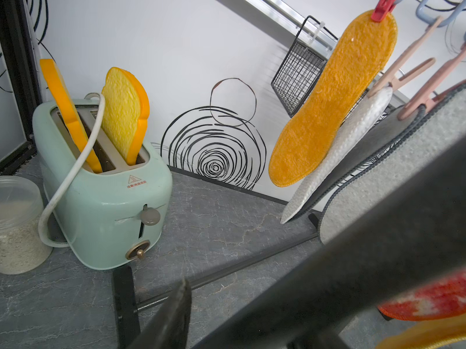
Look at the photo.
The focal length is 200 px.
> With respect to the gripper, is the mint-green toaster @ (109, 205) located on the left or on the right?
left
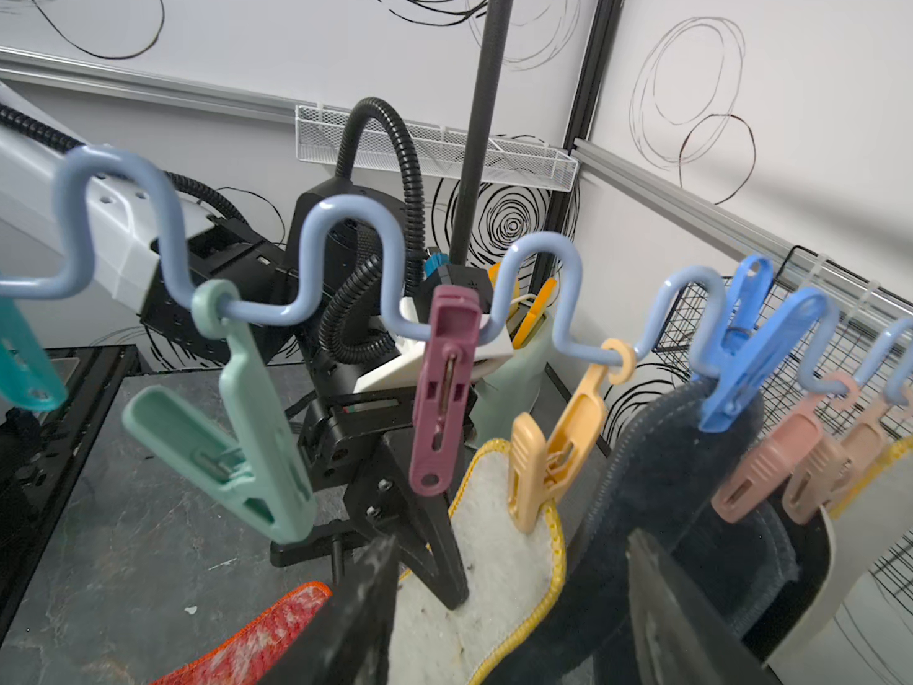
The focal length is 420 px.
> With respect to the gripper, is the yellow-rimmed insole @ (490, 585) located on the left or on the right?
left
